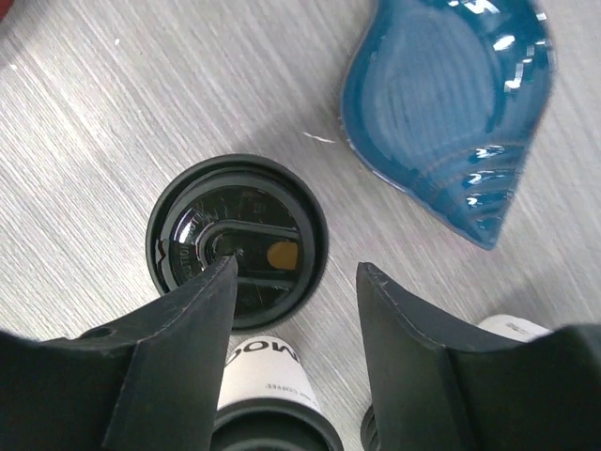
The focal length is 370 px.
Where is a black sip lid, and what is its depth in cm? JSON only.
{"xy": [240, 206], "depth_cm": 16.4}
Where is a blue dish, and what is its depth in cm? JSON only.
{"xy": [447, 86], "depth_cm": 27.4}
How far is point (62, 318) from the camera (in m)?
0.286
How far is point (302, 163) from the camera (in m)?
0.285
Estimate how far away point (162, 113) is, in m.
0.269
